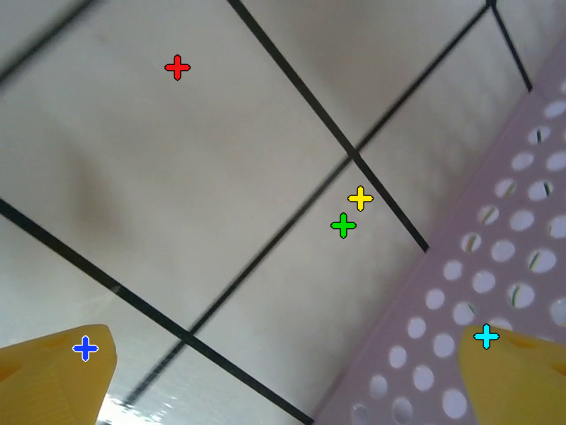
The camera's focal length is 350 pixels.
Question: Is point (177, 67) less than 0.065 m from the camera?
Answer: no

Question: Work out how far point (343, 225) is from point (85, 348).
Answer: about 0.105 m

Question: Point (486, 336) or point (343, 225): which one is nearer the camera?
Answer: point (486, 336)

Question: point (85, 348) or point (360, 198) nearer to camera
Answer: point (85, 348)

